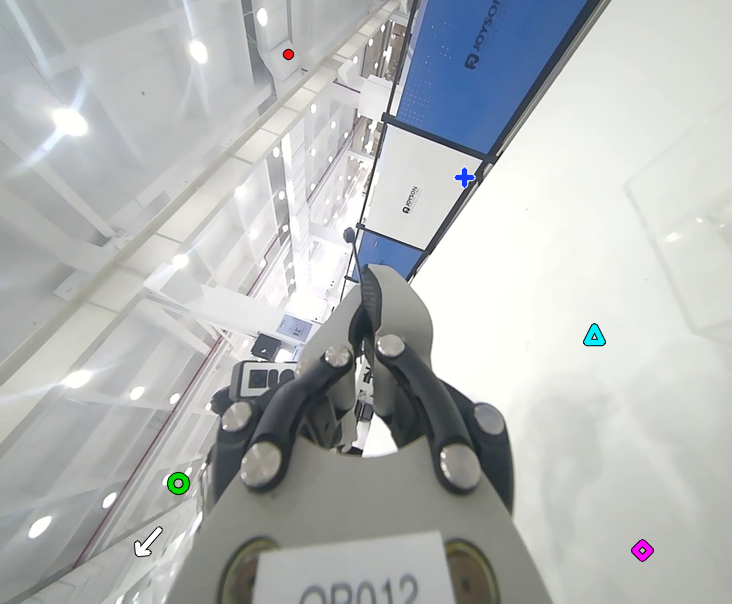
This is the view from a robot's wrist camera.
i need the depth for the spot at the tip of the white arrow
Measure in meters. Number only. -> 6.04
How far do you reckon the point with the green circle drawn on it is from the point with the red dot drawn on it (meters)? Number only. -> 12.21
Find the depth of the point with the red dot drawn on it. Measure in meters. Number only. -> 6.70
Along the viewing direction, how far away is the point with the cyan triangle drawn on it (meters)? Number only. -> 0.17
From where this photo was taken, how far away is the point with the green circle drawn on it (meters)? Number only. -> 7.26
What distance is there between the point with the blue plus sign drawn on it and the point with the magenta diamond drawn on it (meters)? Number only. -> 2.71
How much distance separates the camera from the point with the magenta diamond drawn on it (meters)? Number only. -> 0.11
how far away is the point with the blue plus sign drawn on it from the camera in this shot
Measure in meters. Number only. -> 2.43
